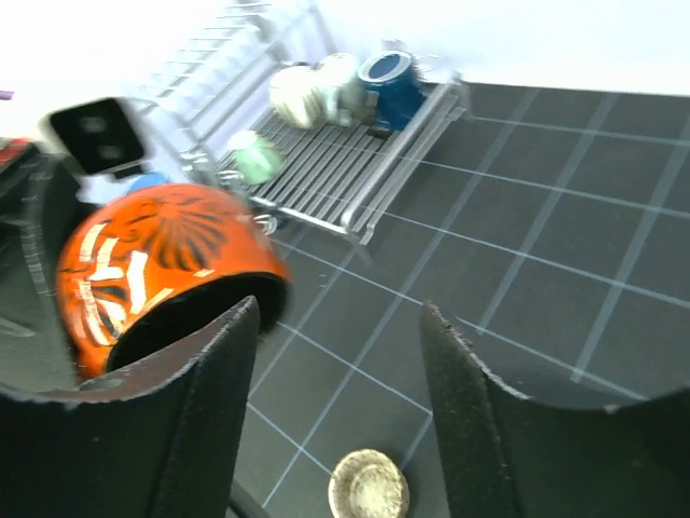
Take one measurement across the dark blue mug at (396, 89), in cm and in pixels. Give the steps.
Actual span ≈ 6.7 cm
Edges: (377, 96), (420, 81)
Apparent span = √((420 - 377)² + (96 - 81)²) = 46 px
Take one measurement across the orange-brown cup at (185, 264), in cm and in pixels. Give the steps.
Actual span ≈ 7.7 cm
Edges: (58, 299), (268, 242)
Apparent span = √((268 - 58)² + (299 - 242)²) = 218 px
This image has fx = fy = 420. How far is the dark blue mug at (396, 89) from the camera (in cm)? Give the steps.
Depth = focal length · actual span / apparent span = 420 · 6.7 / 46 = 61.2 cm
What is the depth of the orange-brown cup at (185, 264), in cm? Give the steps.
Depth = focal length · actual span / apparent span = 420 · 7.7 / 218 = 14.8 cm
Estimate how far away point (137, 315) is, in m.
0.132
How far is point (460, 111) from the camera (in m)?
0.673
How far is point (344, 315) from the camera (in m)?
0.553
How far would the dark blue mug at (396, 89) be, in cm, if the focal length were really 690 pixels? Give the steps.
Depth = focal length · actual span / apparent span = 690 · 6.7 / 46 = 100.5 cm
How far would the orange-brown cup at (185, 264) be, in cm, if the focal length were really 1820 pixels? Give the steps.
Depth = focal length · actual span / apparent span = 1820 · 7.7 / 218 = 64.3 cm
